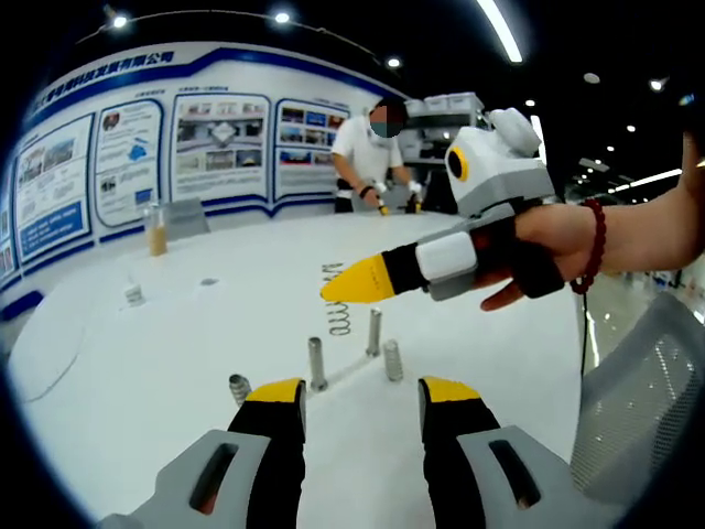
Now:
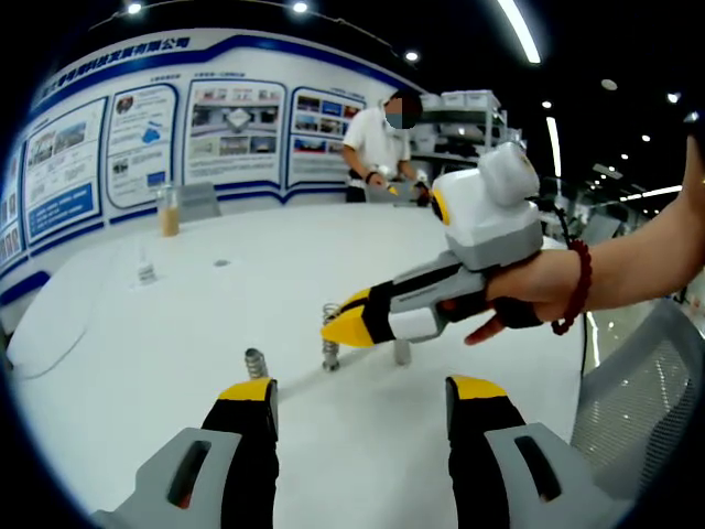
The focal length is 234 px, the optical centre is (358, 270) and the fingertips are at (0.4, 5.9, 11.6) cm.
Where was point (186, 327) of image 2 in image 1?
[175, 351]
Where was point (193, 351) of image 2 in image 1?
[182, 375]
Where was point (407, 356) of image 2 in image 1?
[398, 373]
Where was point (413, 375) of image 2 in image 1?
[404, 389]
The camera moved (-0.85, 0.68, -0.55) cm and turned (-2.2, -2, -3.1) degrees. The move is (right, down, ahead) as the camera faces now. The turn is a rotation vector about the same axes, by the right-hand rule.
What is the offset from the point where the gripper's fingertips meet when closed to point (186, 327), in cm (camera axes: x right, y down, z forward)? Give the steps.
Match in image 1: (175, 351)
Lens distortion: too large to triangulate
Depth by eye ≈ 23.7 cm
Right of the camera ≈ -22.1 cm
Down from the camera ≈ 7.4 cm
Offset = (right, down, depth) - fingertips = (-22.1, 7.4, 23.7) - (0.4, 5.9, 11.6) = (-22.5, 1.5, 12.1) cm
Between the fingers? no
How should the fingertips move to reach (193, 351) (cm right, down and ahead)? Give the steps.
Match in image 1: (182, 375)
Lens distortion: too large to triangulate
Depth by eye ≈ 20.5 cm
Right of the camera ≈ -18.6 cm
Down from the camera ≈ 9.1 cm
Offset = (right, down, depth) - fingertips = (-18.6, 9.1, 20.5) - (0.4, 5.9, 11.6) = (-19.0, 3.2, 8.9) cm
Between the fingers? no
